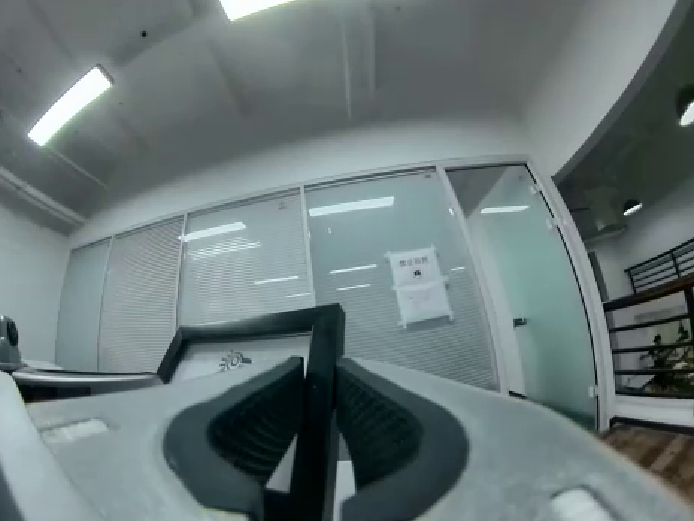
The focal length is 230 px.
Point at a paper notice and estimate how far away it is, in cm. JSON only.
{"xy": [420, 288], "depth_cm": 142.0}
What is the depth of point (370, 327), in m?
1.389
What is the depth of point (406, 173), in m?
1.760
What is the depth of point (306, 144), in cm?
205.7
